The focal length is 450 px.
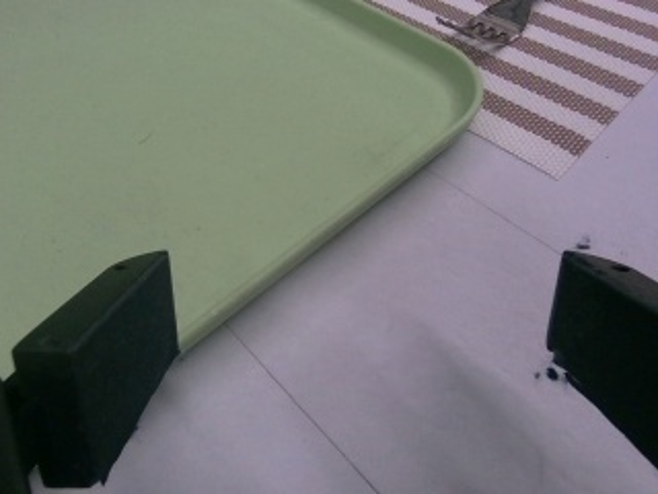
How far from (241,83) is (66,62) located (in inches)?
3.59

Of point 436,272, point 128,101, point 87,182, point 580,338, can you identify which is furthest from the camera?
point 128,101

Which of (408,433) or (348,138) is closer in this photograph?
(408,433)

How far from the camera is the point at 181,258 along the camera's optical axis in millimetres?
151

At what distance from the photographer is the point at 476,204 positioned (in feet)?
0.528

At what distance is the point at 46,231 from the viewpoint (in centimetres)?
15.8

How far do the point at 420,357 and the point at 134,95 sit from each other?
0.544 ft

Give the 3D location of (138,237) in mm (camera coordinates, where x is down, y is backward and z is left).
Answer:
(-3, -156, 67)

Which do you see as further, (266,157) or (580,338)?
(266,157)

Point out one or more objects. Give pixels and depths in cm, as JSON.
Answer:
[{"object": "placemat", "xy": [554, 114], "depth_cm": 18.5}]

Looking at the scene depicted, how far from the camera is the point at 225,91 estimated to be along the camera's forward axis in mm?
197

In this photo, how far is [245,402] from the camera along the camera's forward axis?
0.125m

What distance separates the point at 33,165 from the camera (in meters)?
0.176

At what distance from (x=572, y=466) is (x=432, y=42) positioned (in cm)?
16.3

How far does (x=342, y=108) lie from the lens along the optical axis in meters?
0.188

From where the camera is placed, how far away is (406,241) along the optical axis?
0.504ft

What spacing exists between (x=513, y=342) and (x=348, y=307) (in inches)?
1.96

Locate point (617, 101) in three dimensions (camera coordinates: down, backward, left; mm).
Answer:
(-61, -188, -121)
